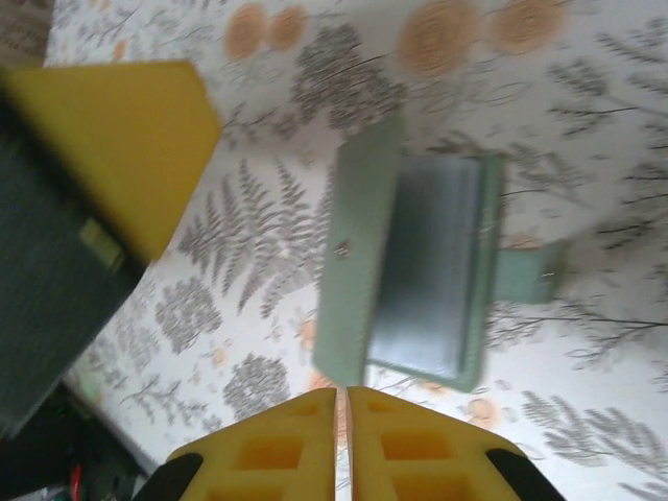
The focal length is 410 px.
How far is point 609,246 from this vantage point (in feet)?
0.505

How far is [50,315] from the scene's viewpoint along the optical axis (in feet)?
0.207

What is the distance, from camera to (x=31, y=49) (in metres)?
0.525

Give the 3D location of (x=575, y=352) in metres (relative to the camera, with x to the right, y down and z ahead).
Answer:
(0.093, 0.040, 0.158)

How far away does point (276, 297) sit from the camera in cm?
24.7

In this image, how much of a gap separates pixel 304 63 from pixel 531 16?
5.06 inches

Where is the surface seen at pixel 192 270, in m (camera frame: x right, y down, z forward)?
(-0.104, 0.015, 0.294)

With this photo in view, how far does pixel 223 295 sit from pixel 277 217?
0.067 metres

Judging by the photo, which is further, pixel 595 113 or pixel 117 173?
pixel 595 113

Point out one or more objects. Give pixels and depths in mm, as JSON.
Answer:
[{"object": "card holder", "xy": [418, 265], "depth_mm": 189}]

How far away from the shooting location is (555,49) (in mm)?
169

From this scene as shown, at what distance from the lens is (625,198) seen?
0.152 metres

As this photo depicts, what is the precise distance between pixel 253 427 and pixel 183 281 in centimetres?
24.8

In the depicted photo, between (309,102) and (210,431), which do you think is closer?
(309,102)

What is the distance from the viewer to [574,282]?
0.523 ft

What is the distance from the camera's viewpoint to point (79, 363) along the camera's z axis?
0.380 metres

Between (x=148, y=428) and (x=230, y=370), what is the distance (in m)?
0.106

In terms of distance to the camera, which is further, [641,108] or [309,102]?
[309,102]
